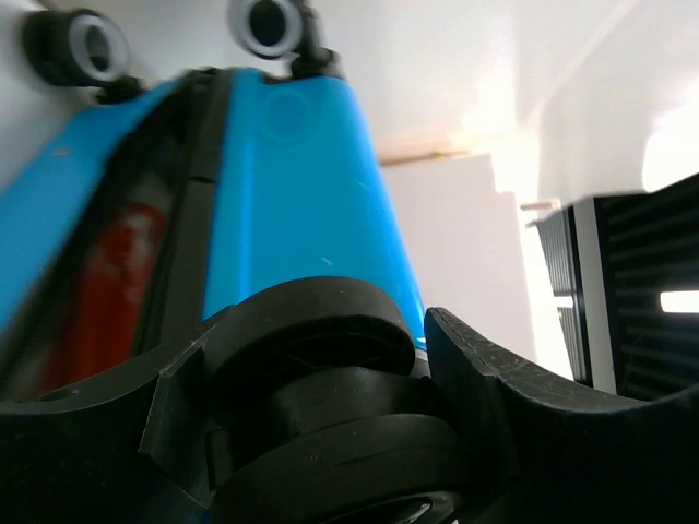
Going straight from the spot at pixel [370, 50] to the black wheel located at [317, 340] covers 18.7 in.
Of the black wheel located at [317, 340] and the spot at pixel [651, 352], the one sitting further away is the spot at pixel [651, 352].
The camera depth at the spot at pixel [470, 490] is 3.2 in.
The image puts the spot at pixel [416, 417] at a depth of 3.2 in.
